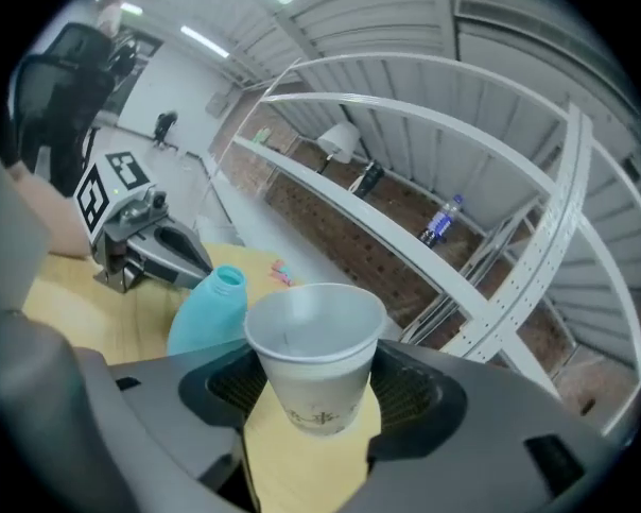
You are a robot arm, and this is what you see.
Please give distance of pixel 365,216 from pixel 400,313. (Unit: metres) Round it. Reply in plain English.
approx 0.79 meters
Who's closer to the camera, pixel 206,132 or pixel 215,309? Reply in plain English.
Pixel 215,309 is nearer.
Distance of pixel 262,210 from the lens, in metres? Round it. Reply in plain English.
Looks like 1.29 meters.
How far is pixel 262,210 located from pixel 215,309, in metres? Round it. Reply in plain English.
~1.33 meters
